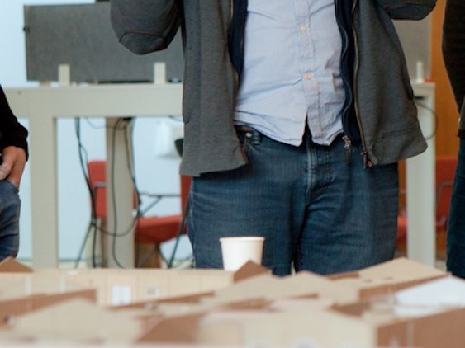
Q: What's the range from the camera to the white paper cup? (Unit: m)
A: 2.6m
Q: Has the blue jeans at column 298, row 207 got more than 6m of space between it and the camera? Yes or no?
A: no
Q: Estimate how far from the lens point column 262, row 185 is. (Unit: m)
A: 3.0m
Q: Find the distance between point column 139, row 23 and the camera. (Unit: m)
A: 3.0m
